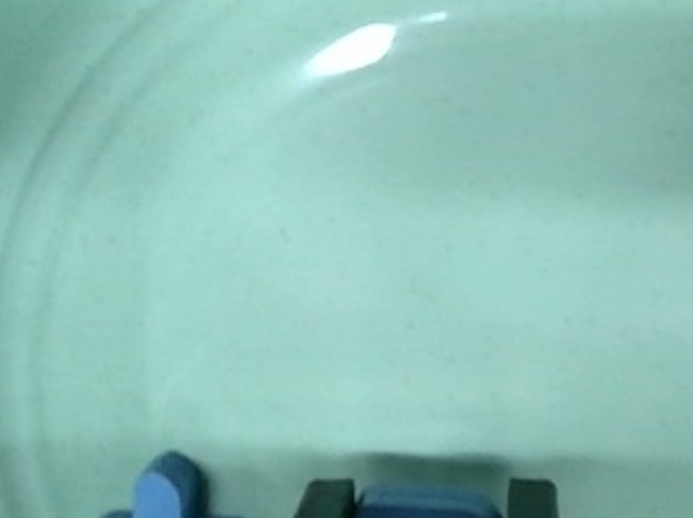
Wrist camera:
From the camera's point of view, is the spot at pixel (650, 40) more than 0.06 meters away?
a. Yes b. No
a.
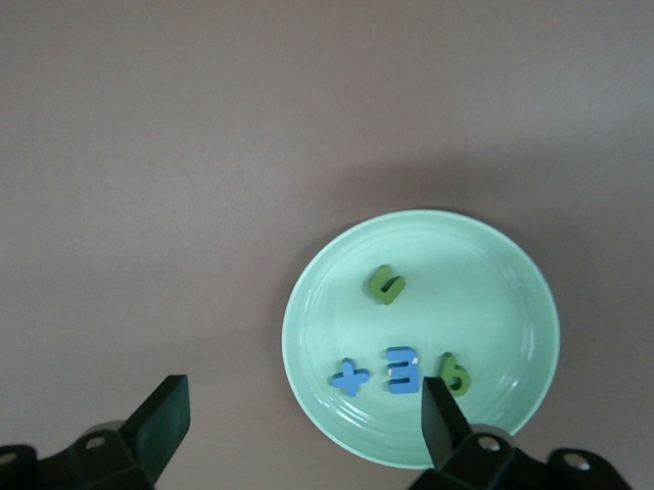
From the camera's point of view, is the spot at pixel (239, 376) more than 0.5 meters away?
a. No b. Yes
a.
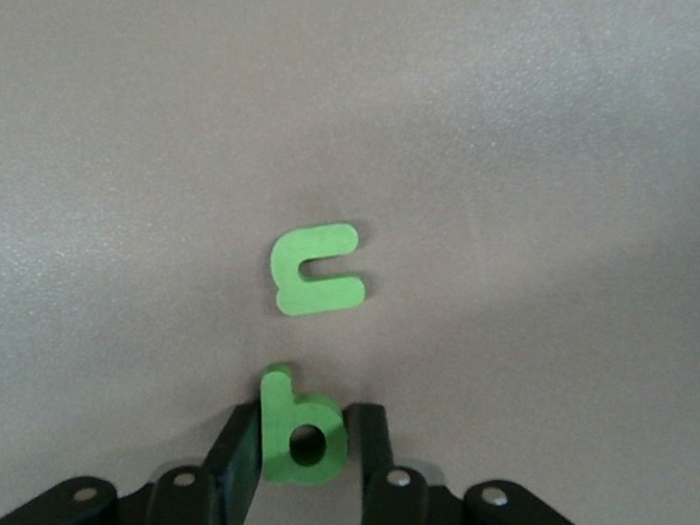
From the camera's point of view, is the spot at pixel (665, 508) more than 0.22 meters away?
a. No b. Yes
a.
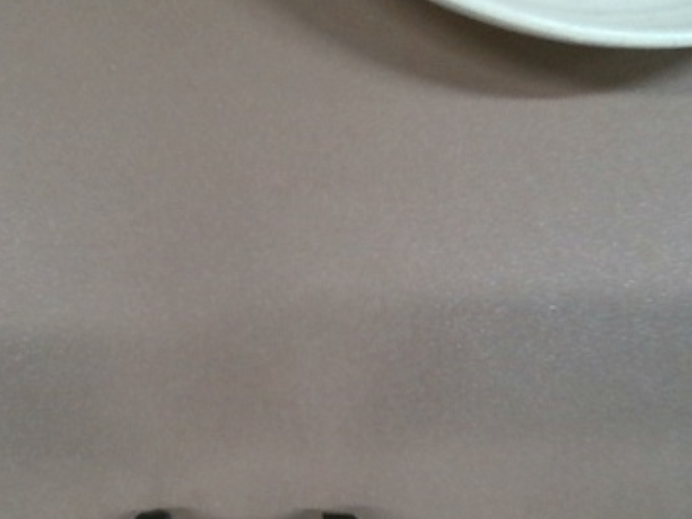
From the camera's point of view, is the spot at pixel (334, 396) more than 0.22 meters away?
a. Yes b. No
b.
